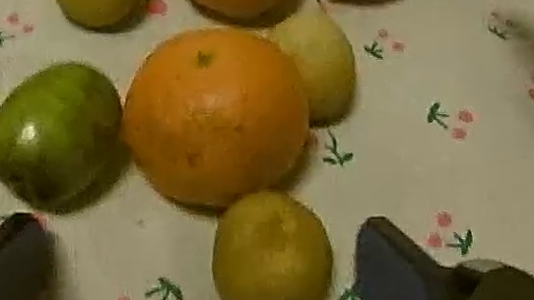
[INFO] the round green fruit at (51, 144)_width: 3.4 centimetres
